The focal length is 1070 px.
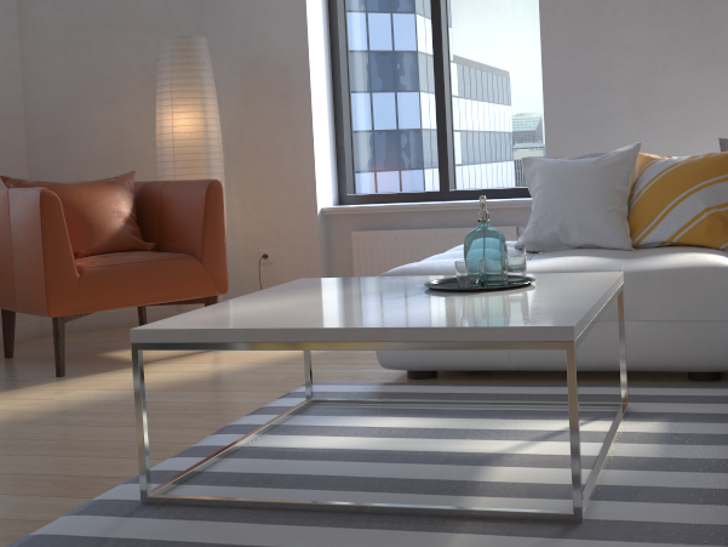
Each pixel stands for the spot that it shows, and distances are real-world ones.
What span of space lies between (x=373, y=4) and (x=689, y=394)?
11.7 feet

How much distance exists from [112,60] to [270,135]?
0.95 metres

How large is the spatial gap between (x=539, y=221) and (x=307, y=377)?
1309 mm

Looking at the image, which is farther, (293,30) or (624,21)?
(293,30)

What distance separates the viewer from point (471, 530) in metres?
2.36

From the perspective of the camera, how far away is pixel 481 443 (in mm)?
3069

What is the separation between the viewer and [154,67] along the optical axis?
6.05m

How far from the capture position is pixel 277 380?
4.26m

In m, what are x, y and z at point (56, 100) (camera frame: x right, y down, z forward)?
(-1.65, -0.93, 5.83)

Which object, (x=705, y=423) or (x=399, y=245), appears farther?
(x=399, y=245)

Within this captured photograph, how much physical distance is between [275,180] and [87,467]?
316cm

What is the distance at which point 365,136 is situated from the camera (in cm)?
638

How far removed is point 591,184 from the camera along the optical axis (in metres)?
4.37

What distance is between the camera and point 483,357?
12.8 feet

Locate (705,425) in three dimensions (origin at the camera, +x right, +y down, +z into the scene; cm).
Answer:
(100, 44, 311)

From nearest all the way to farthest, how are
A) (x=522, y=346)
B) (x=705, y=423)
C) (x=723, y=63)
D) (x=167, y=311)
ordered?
1. (x=522, y=346)
2. (x=705, y=423)
3. (x=723, y=63)
4. (x=167, y=311)

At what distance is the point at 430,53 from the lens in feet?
20.3

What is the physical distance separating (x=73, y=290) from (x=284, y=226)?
173 centimetres

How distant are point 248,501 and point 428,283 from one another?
0.92 meters

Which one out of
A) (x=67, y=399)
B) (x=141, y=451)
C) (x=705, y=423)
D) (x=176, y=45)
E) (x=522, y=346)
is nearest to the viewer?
(x=522, y=346)

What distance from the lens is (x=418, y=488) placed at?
2695 mm

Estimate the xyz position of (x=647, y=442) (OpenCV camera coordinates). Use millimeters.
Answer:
(787, 467, 2967)

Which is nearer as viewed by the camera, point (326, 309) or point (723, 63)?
point (326, 309)
